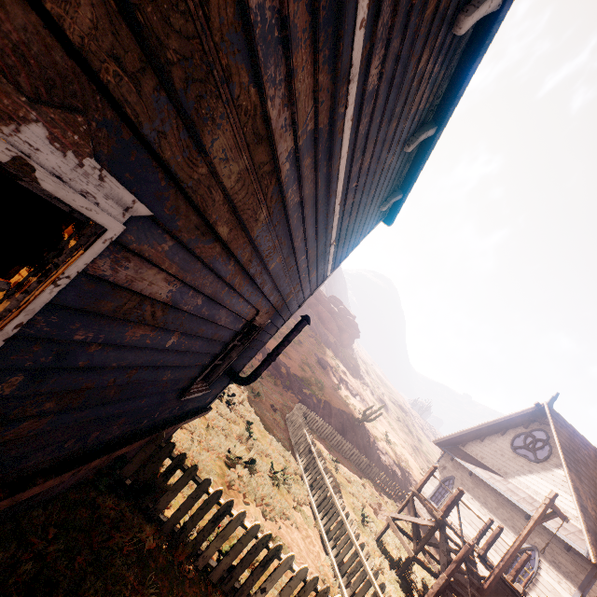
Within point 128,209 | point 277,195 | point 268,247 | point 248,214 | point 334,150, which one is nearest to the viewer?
point 128,209

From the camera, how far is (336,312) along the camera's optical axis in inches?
2036

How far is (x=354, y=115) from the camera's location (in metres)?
2.54

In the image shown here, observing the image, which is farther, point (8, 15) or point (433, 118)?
point (433, 118)

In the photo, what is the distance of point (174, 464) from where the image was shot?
4.51 m

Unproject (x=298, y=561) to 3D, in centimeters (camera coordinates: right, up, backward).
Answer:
(-1, -570, -648)

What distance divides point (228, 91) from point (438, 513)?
506 inches

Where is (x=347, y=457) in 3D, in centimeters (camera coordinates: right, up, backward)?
(333, -1082, -2031)

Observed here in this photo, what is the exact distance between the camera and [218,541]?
14.6ft

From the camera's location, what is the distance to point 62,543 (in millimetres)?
3352

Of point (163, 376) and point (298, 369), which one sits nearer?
point (163, 376)

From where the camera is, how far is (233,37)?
126 centimetres

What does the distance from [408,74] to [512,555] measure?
13.3 metres

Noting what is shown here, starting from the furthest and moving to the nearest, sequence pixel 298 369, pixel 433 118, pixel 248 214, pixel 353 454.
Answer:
pixel 298 369
pixel 353 454
pixel 433 118
pixel 248 214

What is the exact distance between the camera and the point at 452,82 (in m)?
3.76

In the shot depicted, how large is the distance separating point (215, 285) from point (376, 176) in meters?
2.98

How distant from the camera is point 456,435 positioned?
19906mm

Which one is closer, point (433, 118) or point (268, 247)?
point (268, 247)

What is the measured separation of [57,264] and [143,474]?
438 centimetres

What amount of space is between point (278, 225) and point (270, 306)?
2.09 metres

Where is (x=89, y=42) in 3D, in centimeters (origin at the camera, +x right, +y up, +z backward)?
(-63, 77, -90)

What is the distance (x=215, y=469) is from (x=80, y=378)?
5953mm

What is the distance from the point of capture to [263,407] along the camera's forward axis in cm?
1487
